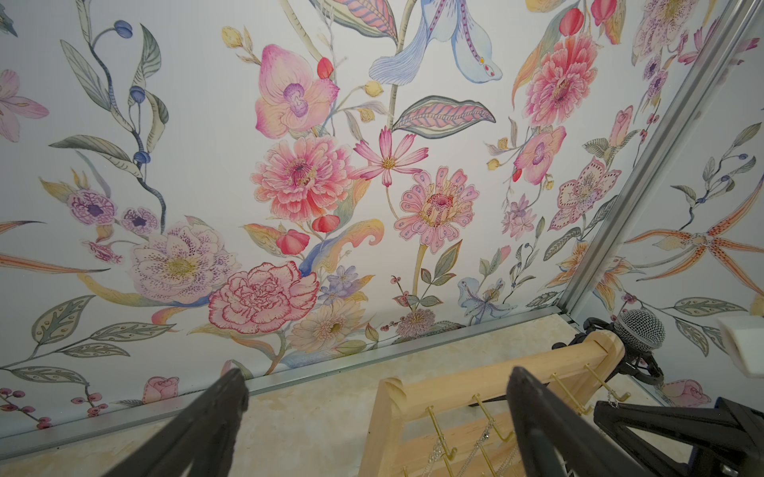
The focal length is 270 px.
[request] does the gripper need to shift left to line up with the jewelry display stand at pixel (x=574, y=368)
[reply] Nope
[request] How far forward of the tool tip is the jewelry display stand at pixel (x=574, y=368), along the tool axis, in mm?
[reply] 94mm
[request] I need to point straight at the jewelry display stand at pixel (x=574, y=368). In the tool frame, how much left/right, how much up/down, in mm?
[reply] 170mm to the right and 115mm down
